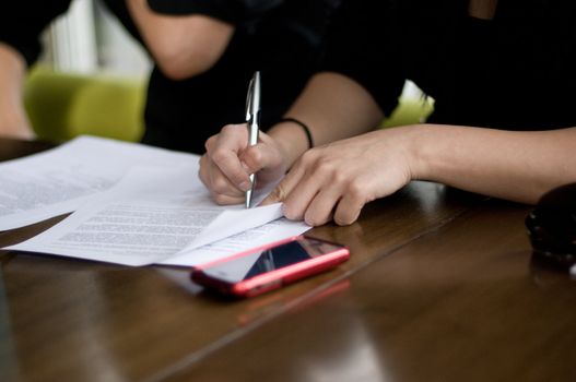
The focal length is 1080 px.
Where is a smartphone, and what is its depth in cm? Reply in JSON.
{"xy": [270, 266], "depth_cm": 87.2}
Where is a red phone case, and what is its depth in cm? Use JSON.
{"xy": [272, 275], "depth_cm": 85.7}
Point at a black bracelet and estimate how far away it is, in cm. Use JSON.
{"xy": [303, 128], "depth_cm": 125.0}
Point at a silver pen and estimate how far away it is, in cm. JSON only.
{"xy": [253, 124], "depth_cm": 109.6}
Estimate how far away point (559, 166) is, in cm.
103.2
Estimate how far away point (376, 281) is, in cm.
88.2
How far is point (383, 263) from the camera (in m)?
0.917
